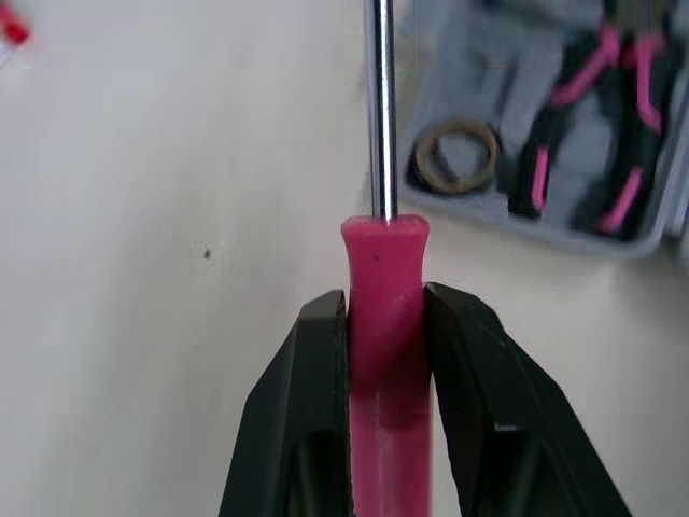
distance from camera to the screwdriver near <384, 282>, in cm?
9.0 centimeters from the camera.

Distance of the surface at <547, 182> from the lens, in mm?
Depth: 188 millimeters.

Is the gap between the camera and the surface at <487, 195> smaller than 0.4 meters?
yes

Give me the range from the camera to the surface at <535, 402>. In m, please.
The surface at <535, 402> sits about 0.062 meters away.

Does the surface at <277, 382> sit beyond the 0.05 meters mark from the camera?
yes

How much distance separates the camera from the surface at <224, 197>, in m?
Roughly 0.251 meters.

